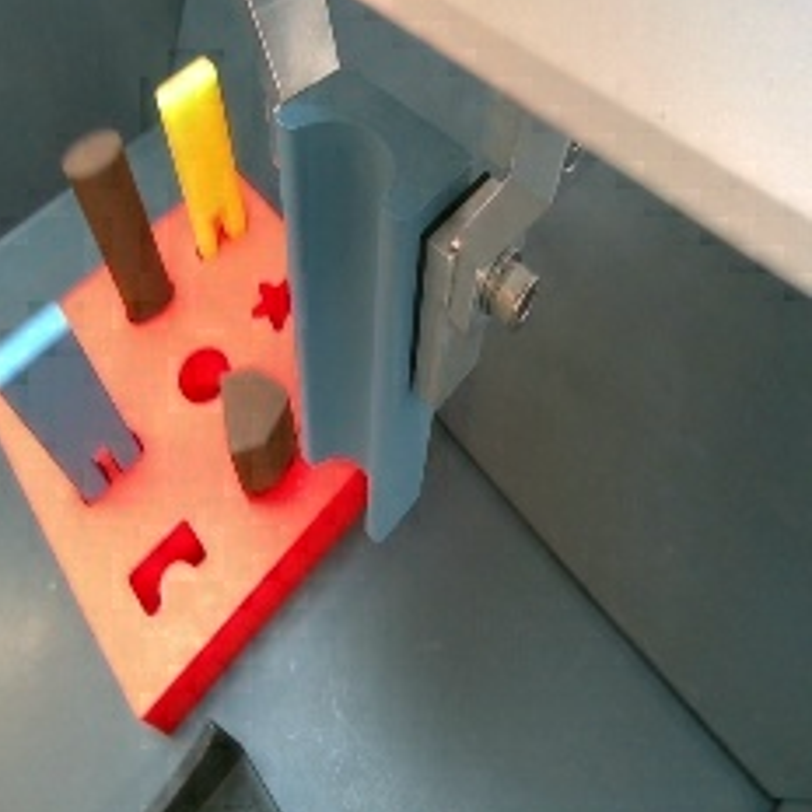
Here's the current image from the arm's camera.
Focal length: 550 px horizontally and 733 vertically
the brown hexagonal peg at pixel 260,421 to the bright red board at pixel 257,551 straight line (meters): 0.062
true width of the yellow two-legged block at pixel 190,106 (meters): 0.039
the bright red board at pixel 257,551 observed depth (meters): 0.321
